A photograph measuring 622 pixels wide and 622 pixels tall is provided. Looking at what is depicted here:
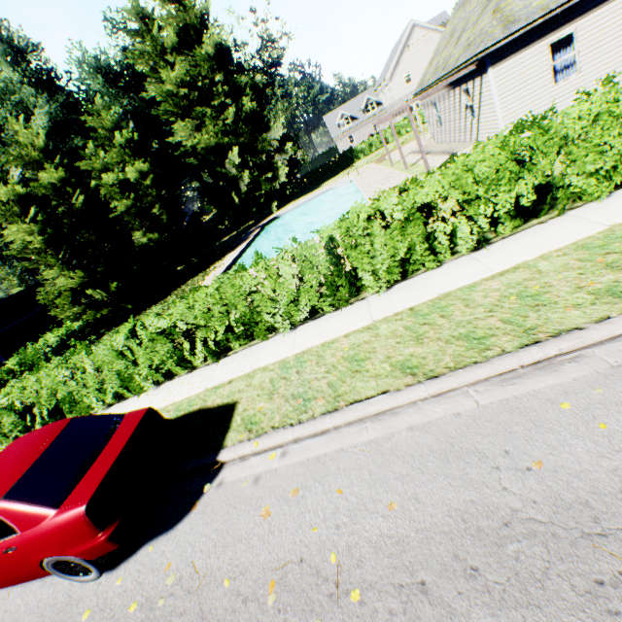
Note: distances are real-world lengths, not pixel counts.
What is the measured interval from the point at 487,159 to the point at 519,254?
1.81 m

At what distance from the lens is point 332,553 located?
9.70 feet

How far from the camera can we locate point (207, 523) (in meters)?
3.98

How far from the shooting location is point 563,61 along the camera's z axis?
1229cm

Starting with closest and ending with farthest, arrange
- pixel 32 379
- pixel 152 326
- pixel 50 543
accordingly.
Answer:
1. pixel 50 543
2. pixel 152 326
3. pixel 32 379

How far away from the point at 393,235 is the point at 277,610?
18.7 feet

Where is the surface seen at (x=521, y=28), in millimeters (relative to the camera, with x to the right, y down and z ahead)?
(7786, -10447, 11508)

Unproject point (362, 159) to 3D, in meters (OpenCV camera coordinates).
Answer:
(6.90, -20.04, 41.25)

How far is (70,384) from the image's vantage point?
8.34 metres

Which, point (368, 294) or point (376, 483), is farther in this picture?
point (368, 294)

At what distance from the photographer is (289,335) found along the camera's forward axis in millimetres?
7121

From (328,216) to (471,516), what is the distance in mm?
28352

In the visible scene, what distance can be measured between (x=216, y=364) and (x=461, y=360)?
5744mm

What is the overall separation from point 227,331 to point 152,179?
28433 millimetres

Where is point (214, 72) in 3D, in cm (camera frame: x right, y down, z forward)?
(-993, -2449, 3192)

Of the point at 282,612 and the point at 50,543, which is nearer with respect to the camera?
the point at 282,612

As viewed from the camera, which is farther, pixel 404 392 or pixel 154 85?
pixel 154 85

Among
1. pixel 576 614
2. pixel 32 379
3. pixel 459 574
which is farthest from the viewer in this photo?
pixel 32 379

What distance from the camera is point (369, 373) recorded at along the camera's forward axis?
4.72 metres

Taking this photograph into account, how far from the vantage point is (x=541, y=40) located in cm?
1180

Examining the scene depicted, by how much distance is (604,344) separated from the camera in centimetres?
344

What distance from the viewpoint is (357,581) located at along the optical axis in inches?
106

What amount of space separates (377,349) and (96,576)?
4898 millimetres
